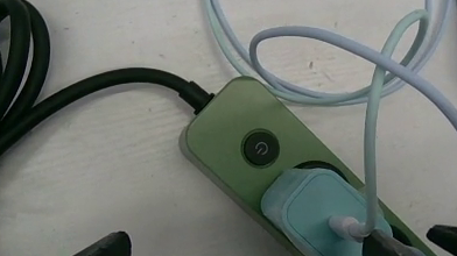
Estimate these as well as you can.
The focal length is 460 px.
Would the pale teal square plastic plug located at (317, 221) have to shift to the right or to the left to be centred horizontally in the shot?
left

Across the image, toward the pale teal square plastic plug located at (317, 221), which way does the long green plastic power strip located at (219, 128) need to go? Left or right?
right

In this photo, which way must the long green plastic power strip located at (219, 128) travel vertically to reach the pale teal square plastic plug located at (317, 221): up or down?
down

